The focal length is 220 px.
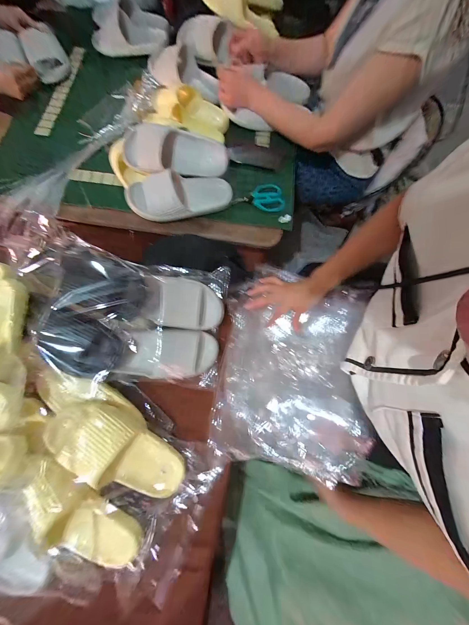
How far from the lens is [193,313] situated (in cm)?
49.1

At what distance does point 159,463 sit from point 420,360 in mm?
470

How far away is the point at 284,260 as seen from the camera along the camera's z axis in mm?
1192

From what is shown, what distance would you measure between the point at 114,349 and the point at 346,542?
823mm

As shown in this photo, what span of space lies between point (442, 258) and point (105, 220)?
0.701 meters

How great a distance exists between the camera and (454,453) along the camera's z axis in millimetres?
176

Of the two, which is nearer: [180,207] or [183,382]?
[183,382]

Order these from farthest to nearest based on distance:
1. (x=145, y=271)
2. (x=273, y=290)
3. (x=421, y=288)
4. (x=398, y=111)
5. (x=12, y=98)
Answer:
1. (x=12, y=98)
2. (x=398, y=111)
3. (x=273, y=290)
4. (x=145, y=271)
5. (x=421, y=288)

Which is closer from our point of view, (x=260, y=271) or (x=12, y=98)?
(x=260, y=271)

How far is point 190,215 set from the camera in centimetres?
57.5

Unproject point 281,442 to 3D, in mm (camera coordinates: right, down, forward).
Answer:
(94, 261, 438)

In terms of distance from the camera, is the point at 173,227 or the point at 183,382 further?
the point at 173,227

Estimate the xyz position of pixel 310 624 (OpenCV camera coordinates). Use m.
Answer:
(0.208, 0.858, 0.599)

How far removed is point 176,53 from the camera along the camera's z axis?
2.343ft

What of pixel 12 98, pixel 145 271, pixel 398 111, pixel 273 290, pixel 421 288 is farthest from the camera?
pixel 12 98

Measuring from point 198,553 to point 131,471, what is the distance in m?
0.212

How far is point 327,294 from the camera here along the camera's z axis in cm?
49.8

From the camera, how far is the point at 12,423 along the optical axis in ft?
1.229

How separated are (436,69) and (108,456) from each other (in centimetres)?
101.8

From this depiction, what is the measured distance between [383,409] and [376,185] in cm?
84.3

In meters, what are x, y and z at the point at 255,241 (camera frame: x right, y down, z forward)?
(0.055, -0.190, 0.584)

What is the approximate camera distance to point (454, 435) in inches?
7.01

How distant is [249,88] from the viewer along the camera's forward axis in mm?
619
